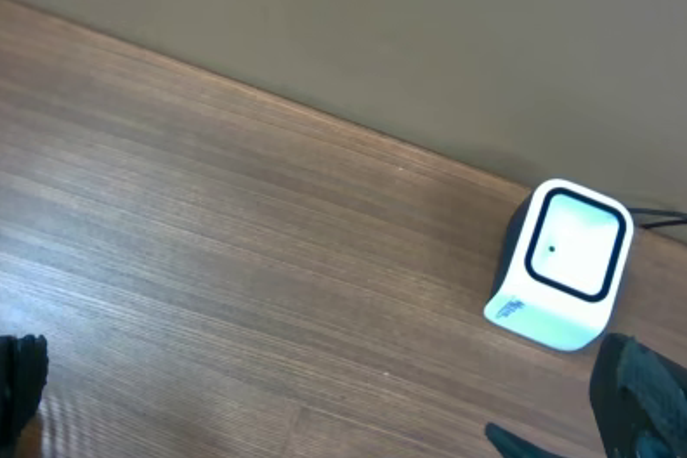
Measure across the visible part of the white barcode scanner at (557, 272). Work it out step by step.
Actual size: about 13.9 cm
Edge pixels: (537, 341), (584, 188)
Apparent size = sqrt((584 - 537)^2 + (341 - 188)^2) = 160 px
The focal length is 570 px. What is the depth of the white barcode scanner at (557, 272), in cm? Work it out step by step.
Depth = focal length * actual size / apparent size = 570 * 13.9 / 160 = 49.5 cm
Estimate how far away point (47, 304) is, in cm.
46.6
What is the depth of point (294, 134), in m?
0.587
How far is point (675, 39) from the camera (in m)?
0.410
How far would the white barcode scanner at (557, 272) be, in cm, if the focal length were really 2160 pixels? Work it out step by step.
Depth = focal length * actual size / apparent size = 2160 * 13.9 / 160 = 187.7 cm
